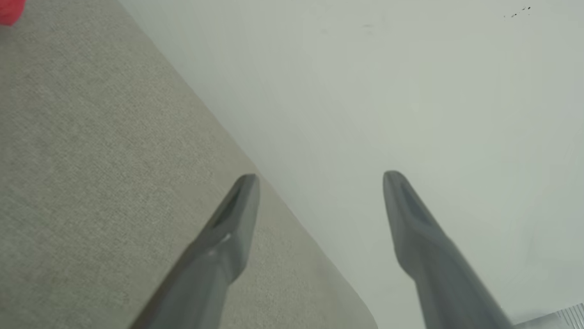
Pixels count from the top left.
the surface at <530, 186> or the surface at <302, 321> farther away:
The surface at <530, 186>.
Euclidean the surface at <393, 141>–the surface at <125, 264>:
548 mm.
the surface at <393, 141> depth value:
647 mm.
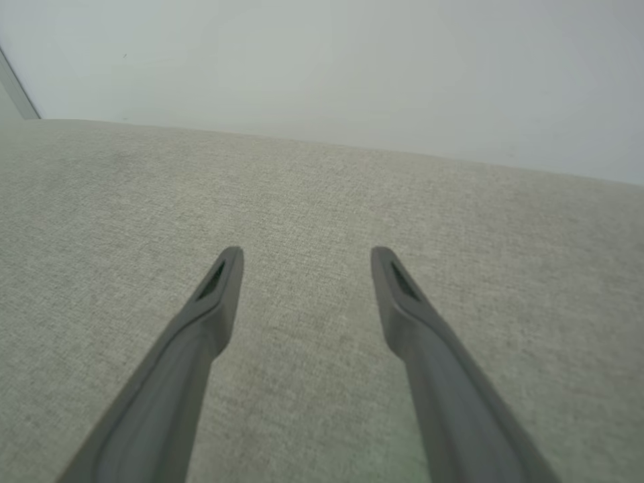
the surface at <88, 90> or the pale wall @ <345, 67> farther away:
The surface at <88, 90>.
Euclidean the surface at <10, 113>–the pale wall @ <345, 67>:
716 mm.
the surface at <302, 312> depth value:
139 mm.
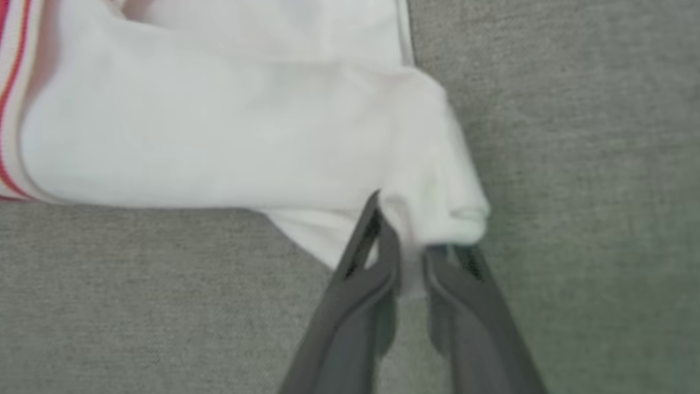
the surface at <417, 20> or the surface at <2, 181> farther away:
The surface at <2, 181>.
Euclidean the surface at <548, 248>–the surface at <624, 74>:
46 mm.
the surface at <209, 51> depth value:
137 mm.
